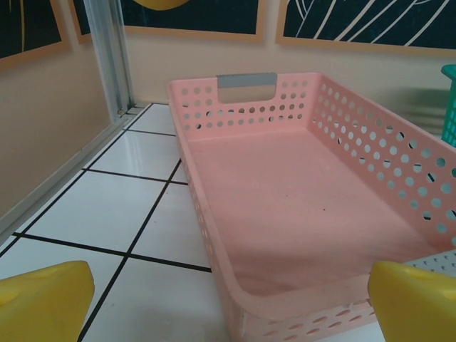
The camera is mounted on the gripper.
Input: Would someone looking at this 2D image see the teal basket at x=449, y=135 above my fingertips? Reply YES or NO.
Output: YES
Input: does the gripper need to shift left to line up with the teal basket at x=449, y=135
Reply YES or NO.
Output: NO
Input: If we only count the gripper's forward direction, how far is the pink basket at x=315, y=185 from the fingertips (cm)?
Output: about 20.0 cm
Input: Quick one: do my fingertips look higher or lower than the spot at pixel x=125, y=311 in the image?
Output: higher
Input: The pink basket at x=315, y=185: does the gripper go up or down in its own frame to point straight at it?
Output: down
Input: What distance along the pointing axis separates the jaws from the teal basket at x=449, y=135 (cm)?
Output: about 26.4 cm
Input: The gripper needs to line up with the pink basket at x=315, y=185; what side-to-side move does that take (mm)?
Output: 94 mm right
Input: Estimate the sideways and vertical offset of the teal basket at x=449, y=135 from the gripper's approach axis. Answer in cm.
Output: 27.4 cm right and 4.0 cm down
